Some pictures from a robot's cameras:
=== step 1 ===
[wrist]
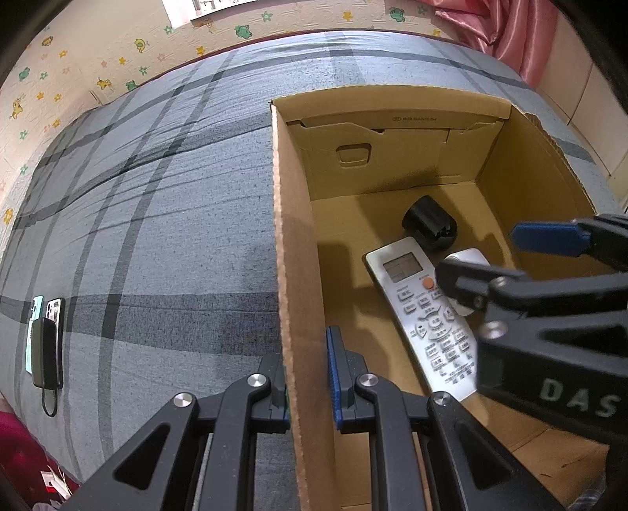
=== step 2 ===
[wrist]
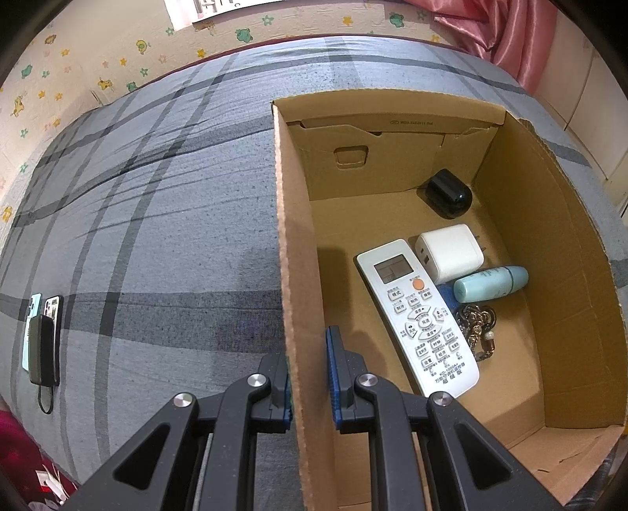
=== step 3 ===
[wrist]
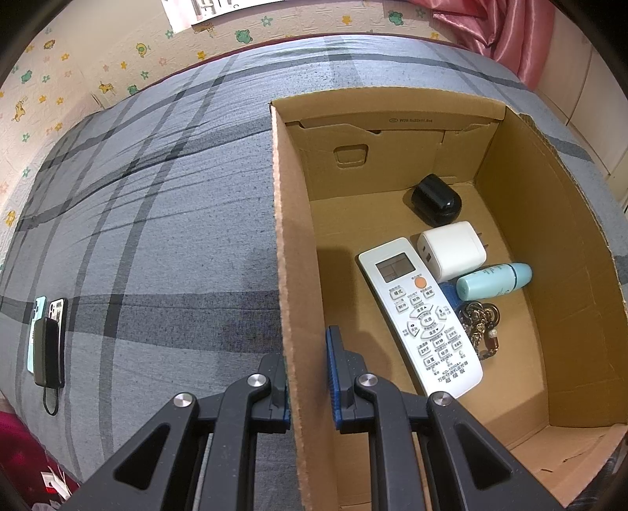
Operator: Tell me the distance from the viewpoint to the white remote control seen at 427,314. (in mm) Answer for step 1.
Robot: Around 157 mm
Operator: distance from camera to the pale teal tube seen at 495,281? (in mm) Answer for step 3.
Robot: Around 156 mm
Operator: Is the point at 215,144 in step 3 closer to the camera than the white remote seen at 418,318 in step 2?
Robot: No
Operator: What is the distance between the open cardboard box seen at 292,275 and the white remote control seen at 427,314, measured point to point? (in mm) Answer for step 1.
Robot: Around 116 mm
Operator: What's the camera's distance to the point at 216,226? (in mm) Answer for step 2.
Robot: Around 244 mm
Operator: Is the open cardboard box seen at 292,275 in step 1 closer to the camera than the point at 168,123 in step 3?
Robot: Yes
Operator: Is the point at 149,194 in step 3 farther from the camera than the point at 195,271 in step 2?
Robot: Yes
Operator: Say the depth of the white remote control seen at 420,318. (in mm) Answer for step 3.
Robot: Around 159 mm
